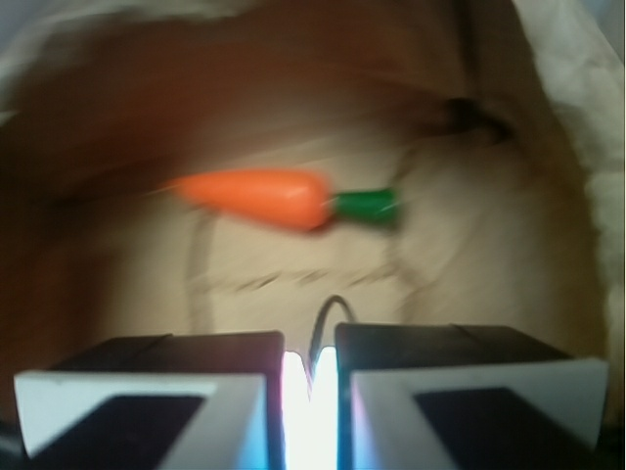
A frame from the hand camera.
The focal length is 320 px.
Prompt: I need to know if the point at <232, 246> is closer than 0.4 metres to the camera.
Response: Yep

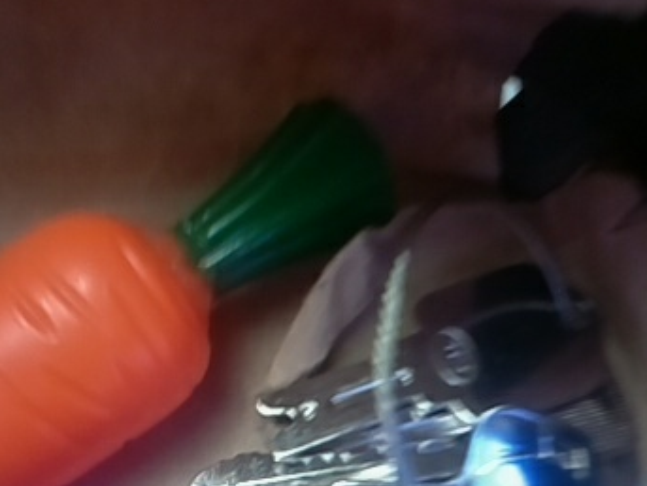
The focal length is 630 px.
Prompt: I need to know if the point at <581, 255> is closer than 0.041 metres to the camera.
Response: Nope

